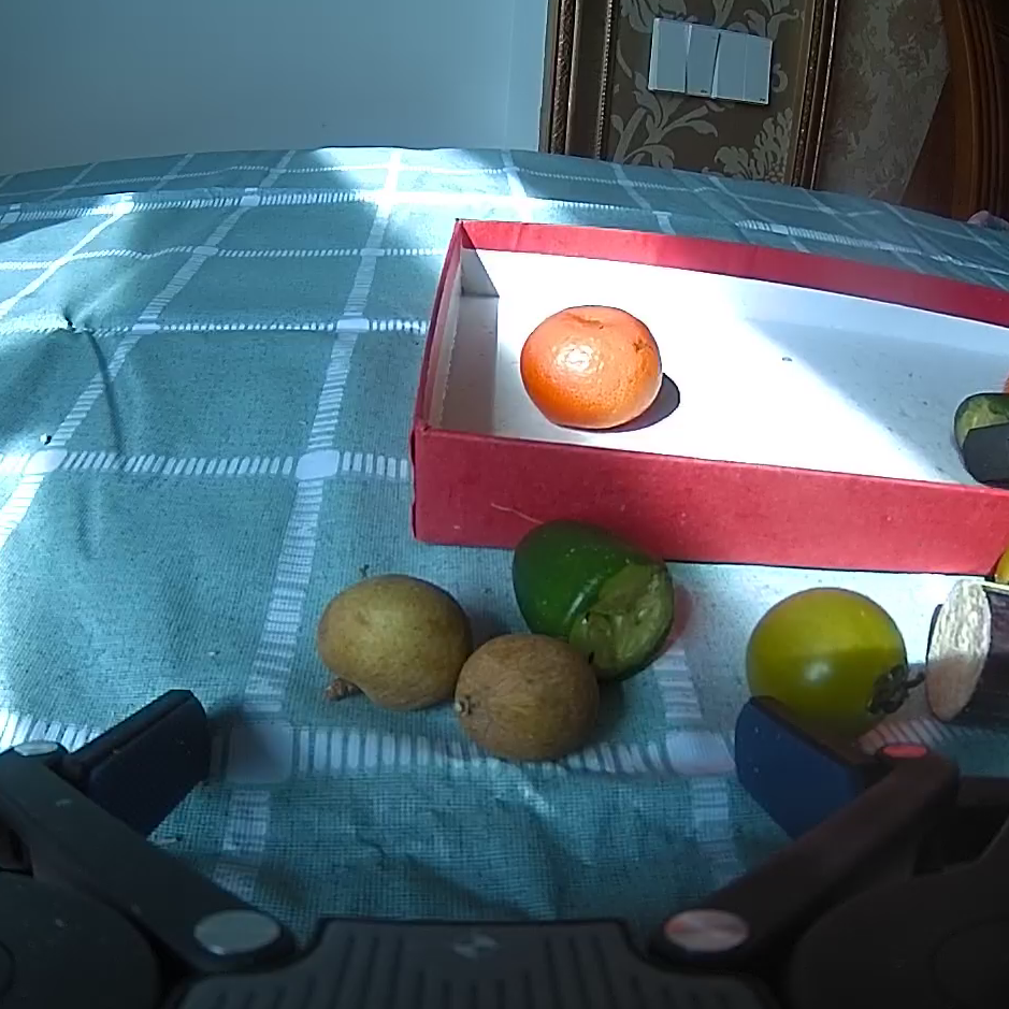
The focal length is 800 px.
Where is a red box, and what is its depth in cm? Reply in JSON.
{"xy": [736, 479], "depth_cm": 18.4}
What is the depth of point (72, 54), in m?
0.682
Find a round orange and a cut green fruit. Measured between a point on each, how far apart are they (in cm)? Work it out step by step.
Round orange: at (592, 362), depth ≈ 23.6 cm
Cut green fruit: at (592, 590), depth ≈ 16.1 cm
Gap in the image plane ≈ 6.1 cm
Depth gap = 23.6 - 16.1 = 7.5 cm
Distance = √(gap in the image plane² + depth gap²) = √(6.1² + 7.5²) = 9.7 cm
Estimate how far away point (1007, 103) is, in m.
0.893
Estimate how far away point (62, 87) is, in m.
0.700
